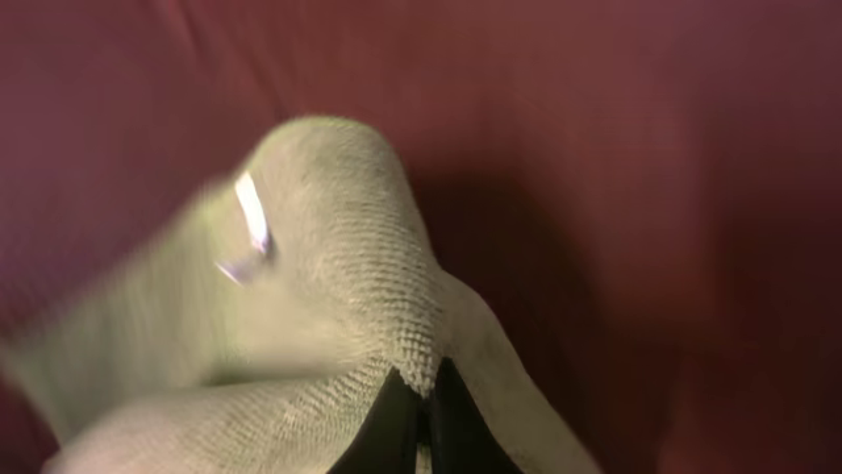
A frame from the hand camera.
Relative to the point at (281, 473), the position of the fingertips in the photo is higher.
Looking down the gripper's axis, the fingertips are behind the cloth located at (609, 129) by 125mm.
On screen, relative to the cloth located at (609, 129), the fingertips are lower.
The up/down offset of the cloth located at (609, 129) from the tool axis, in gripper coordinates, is 34mm up.
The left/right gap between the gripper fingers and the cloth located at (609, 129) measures 87mm right.
